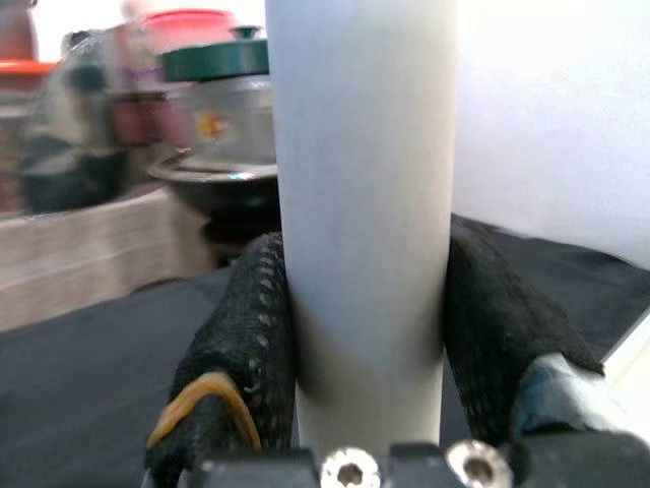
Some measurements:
**Give the depth of the spot at pixel (327, 230) relative to the camera. Use a full sentence.**
Relative to the camera, the spot at pixel (327, 230) sits at a depth of 0.068 m.

**How far is the leg at (360, 153) from me, looking through this camera? Use a full sentence.**
The range from the camera to the leg at (360, 153) is 0.064 m.

**Which is nearer to the camera, would you say: the spot at pixel (403, 334) or the spot at pixel (55, 260)? Use a full sentence.**
Checking the spot at pixel (403, 334) against the spot at pixel (55, 260), the one with less depth is the spot at pixel (403, 334).

